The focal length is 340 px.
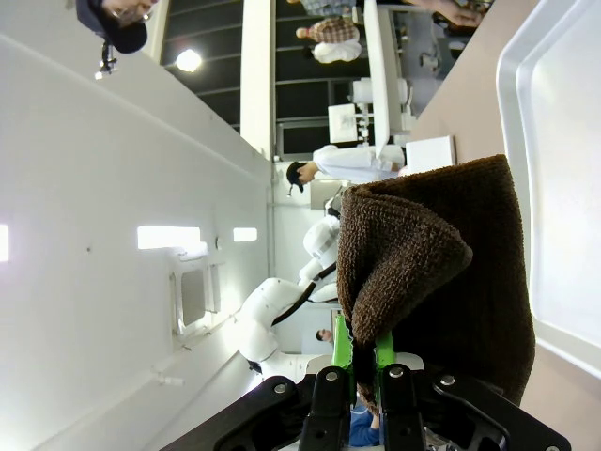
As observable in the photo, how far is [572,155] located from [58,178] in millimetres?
2119

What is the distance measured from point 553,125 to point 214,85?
7010 millimetres

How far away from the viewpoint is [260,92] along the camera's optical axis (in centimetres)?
631.5

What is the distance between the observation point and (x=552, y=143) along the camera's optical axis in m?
0.30

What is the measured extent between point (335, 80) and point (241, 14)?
248.4 centimetres

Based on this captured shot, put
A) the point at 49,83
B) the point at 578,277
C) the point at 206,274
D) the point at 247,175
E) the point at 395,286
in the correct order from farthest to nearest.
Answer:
the point at 247,175, the point at 206,274, the point at 49,83, the point at 578,277, the point at 395,286

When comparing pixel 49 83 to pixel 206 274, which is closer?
pixel 49 83

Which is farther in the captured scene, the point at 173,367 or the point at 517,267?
the point at 173,367

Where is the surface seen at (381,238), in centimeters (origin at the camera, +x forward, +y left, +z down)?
(11.9, -3.1, 0.1)

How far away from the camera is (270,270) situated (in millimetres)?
6339

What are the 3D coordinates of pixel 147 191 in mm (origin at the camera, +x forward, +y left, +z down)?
(2547, 1176, -353)

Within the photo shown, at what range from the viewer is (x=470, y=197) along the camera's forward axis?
0.12 m

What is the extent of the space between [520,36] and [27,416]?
214.8 cm

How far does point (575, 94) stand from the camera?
9.29 inches

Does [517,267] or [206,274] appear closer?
[517,267]

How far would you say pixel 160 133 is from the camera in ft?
8.89

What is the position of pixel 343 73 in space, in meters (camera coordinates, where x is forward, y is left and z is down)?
(6.381, -0.962, -3.271)

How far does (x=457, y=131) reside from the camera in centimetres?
62.7

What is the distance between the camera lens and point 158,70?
2608mm

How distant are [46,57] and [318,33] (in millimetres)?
4534

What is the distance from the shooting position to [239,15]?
6.14m

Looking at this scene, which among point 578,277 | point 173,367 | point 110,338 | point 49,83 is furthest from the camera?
point 173,367

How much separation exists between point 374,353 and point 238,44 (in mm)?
7391
